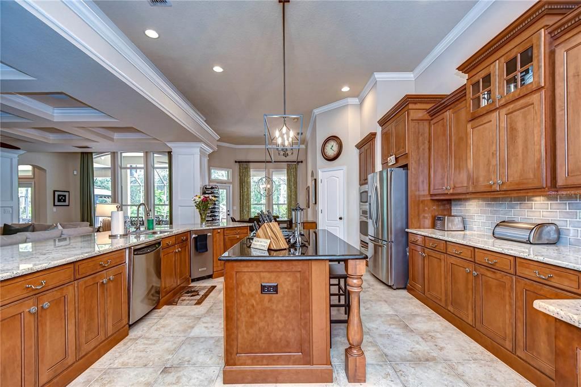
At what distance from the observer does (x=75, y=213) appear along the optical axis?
8547 millimetres

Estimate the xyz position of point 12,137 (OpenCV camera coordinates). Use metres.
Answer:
(-6.04, -1.22, 5.68)

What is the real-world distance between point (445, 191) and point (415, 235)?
646 millimetres

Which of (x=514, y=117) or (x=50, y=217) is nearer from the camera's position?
(x=514, y=117)

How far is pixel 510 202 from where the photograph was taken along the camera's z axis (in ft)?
8.38

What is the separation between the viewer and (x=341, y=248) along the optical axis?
81.2 inches

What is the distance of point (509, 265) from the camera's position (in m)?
1.91

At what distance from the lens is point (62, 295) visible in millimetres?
1786

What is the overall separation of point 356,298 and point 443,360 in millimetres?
992

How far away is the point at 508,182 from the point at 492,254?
2.06 feet

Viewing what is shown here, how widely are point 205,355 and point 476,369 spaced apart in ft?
6.97

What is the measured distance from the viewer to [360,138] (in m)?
5.40

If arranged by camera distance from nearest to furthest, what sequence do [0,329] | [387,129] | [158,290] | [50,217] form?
[0,329] < [158,290] < [387,129] < [50,217]

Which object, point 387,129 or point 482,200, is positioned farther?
point 387,129

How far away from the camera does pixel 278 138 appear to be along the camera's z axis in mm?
3453

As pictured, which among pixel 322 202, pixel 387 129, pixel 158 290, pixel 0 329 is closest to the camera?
pixel 0 329

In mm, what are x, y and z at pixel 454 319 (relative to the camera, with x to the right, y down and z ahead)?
(1640, 1264, 2615)

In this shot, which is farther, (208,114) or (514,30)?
(208,114)

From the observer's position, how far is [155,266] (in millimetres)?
3049

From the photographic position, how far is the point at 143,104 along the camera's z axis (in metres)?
3.64

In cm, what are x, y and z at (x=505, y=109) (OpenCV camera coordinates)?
(181, -70, 220)

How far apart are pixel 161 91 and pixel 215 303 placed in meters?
3.14

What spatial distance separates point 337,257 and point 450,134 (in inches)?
92.1
